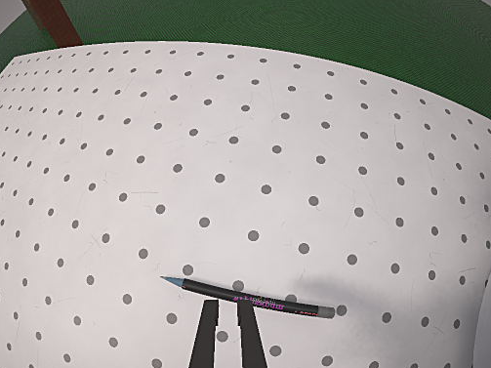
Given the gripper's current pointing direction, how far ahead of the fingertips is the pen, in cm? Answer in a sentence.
The remaining forward travel before the fingers are even with the pen is 3 centimeters.
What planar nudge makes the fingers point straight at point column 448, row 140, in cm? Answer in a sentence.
The gripper is lined up with point column 448, row 140 once it moves 24 centimeters to the right and 8 centimeters up.
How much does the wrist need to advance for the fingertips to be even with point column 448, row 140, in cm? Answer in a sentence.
Measured along the approach axis, the fingertips are short of point column 448, row 140 by 11 centimeters.
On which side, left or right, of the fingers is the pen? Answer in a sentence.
With the gripper as reference, the pen sits to the right.
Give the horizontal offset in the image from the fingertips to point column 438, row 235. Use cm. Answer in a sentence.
For the fingers to line up with point column 438, row 235, the hand should shift 18 centimeters to the right.
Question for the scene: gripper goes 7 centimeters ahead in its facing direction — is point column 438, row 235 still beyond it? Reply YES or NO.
NO
